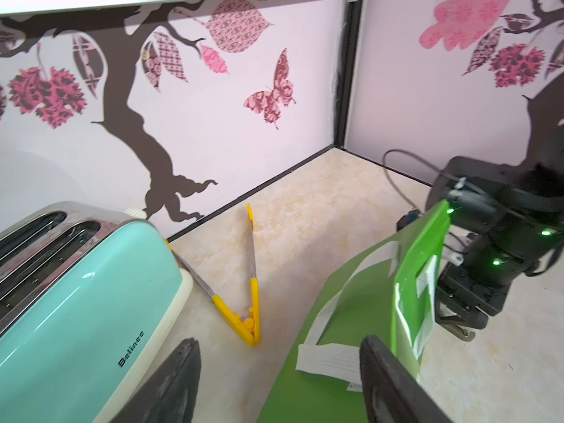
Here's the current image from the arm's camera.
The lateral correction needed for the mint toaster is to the left.
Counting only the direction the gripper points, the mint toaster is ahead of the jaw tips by 10.4 centimeters.
